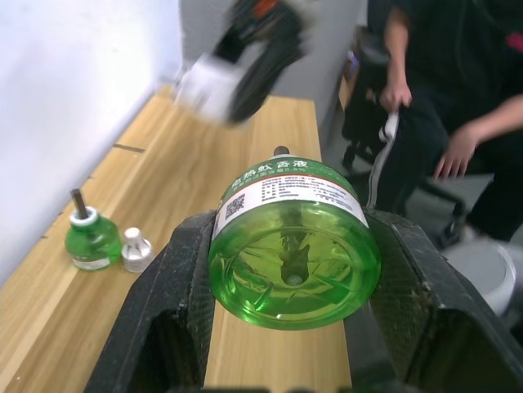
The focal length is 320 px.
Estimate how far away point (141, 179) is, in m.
0.392
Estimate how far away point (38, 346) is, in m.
0.240
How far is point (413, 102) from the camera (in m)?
0.881
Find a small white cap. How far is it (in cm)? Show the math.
Location: (136, 250)
Endpoints: (121, 254), (151, 245)
Size in pixels = √((151 - 121)² + (254 - 245)²) = 31 px
True size ≈ 2.7 cm
Depth = focal length · true size / size in pixels = 320 · 2.7 / 31 = 27.9 cm
